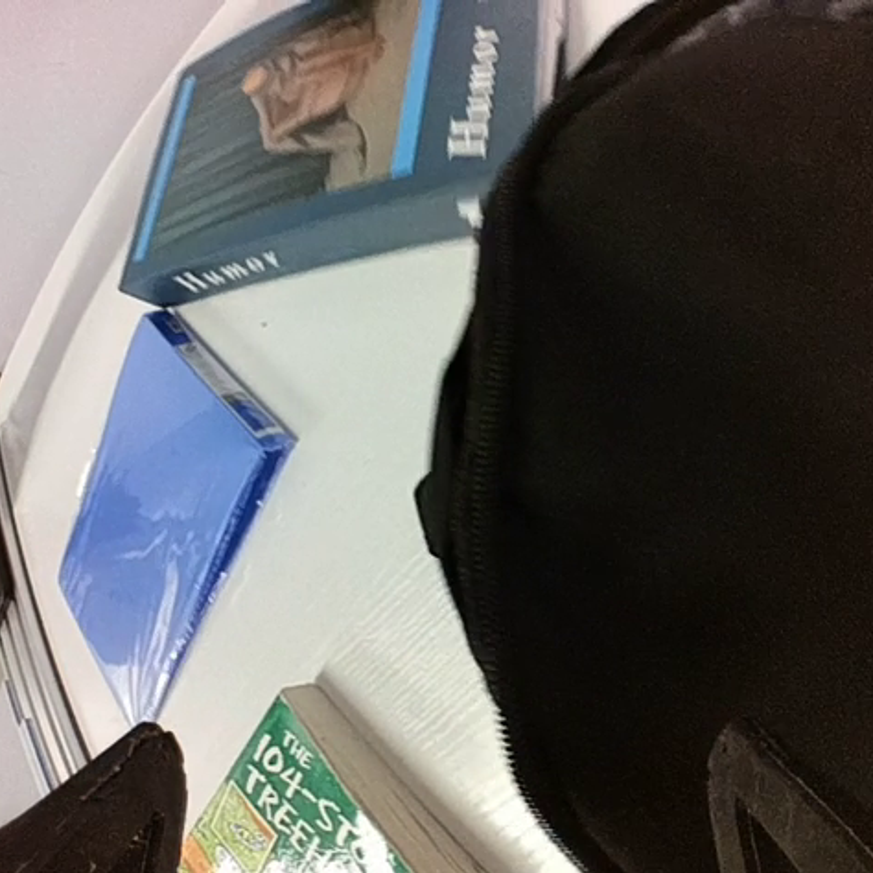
If someone behind the camera can't find the blue folder, should I say check to the left or right of the book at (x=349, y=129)? Answer: left
Trimming the image upward from its lower edge, which of the book or the blue folder is the first to be trimmed off? Answer: the blue folder
To approach the blue folder from its side facing toward the gripper, should you come in from the left or right, in the camera's view? Answer: right
